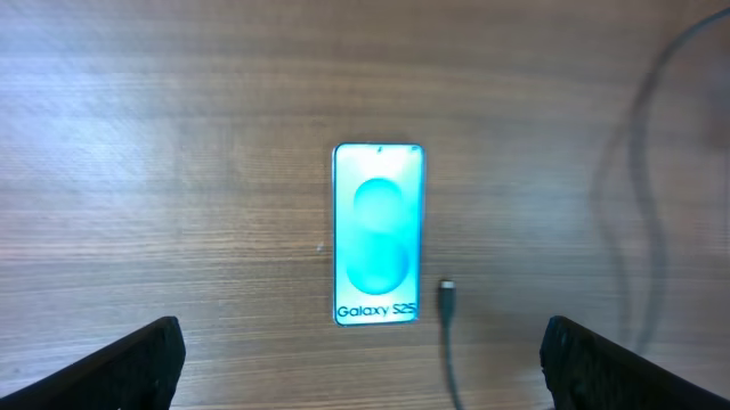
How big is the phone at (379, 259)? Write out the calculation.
Real span ≈ 14.5 cm
Edges: (379, 144), (379, 322)
Span in the image = 322 − 144 = 178 px
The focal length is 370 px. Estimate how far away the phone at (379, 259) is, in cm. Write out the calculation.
Depth = focal length × real span / span in the image = 370 × 14.5 / 178 = 30.1 cm
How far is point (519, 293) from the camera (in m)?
0.328
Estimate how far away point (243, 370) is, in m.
0.295
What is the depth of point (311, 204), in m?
0.286
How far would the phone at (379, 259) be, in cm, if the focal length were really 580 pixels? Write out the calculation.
Depth = focal length × real span / span in the image = 580 × 14.5 / 178 = 47.2 cm
